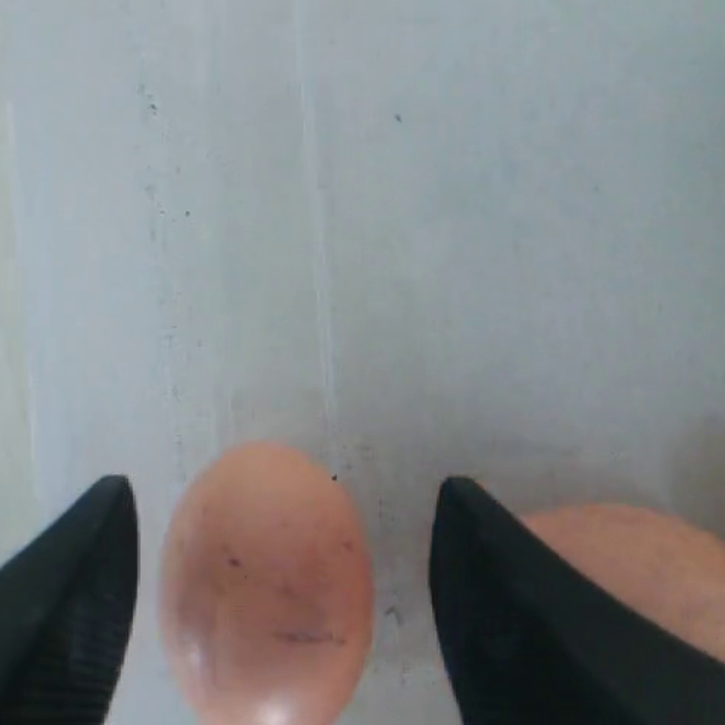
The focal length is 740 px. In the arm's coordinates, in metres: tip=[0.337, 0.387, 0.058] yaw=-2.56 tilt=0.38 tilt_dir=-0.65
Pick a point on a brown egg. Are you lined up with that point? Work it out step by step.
Brown egg: pixel (268, 588)
Spot straight below the gripper: (293, 514)
Offset right in the picture: about -0.004 m
Offset up in the picture: about -0.013 m
Picture right, in the arm's axes = (cos(yaw), sin(yaw)) = (cos(-2.56), sin(-2.56)) = (-0.836, -0.549)
Picture up, in the arm's axes = (-sin(yaw), cos(yaw)) = (0.549, -0.836)
Move = offset right * picture right + offset up * picture up = -0.004 * (-0.836, -0.549) + (-0.013) * (0.549, -0.836) = (-0.004, 0.013) m
Goal = tip + move = (0.337, 0.387) + (-0.004, 0.013) = (0.333, 0.400) m
Length of the move = sqrt((-0.004)^2 + 0.013^2) = 0.014 m
Lined up (within 0.02 m)? 0.014 < 0.02, so yes
